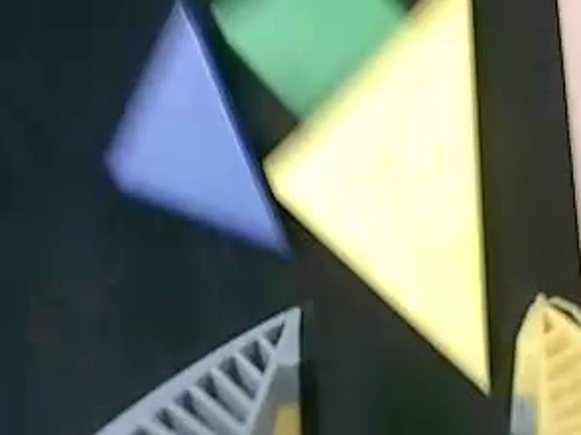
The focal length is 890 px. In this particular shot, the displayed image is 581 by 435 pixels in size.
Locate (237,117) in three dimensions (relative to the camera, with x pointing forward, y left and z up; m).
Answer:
(0.219, 0.013, 0.025)

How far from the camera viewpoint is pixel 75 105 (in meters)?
0.23

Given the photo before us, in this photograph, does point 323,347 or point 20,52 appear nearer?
point 323,347

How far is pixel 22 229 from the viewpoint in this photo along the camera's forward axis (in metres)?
0.23

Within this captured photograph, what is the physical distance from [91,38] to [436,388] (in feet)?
0.40

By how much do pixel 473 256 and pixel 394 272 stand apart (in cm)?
1.8

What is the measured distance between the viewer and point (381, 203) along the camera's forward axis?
200mm

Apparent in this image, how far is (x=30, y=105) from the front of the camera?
232 millimetres

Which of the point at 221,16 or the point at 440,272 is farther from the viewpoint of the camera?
the point at 221,16

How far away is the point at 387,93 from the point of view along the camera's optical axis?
0.20 metres

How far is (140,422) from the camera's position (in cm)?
10.1

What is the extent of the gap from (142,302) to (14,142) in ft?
0.18

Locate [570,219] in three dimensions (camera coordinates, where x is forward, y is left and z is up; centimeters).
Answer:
(19.8, -6.3, -0.1)

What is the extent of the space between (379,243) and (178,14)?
78 millimetres

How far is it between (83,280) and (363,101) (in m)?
0.08

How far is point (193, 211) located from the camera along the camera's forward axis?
21.8 cm

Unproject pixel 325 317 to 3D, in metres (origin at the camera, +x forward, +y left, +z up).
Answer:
(0.208, -0.008, -0.023)

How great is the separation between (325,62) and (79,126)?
66 millimetres

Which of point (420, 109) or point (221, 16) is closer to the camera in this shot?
point (420, 109)

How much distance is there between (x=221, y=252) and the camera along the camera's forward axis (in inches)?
8.48

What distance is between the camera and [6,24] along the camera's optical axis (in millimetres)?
237
